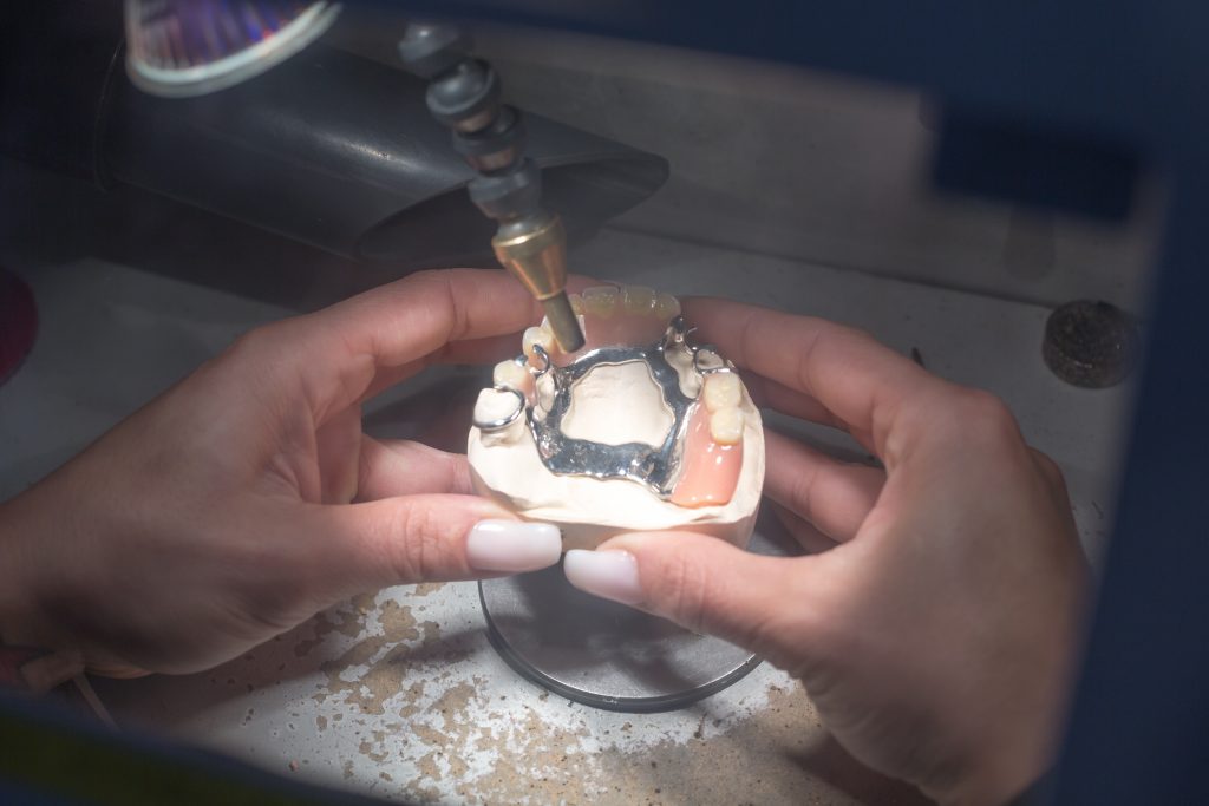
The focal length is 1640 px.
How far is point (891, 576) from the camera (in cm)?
34.4
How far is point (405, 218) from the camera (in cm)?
45.8
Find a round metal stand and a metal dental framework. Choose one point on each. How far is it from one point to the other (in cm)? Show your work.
Round metal stand: at (607, 644), depth ≈ 42.0 cm
Metal dental framework: at (605, 454), depth ≈ 38.7 cm
Difference across the image ≈ 5.0 cm
Depth difference = 42.0 - 38.7 = 3.3 cm
Straight-line distance = √(difference across the image² + depth difference²) = √(5.0² + 3.3²) = 6.0 cm
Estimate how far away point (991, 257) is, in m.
0.487
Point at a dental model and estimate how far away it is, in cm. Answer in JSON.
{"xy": [621, 426], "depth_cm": 39.6}
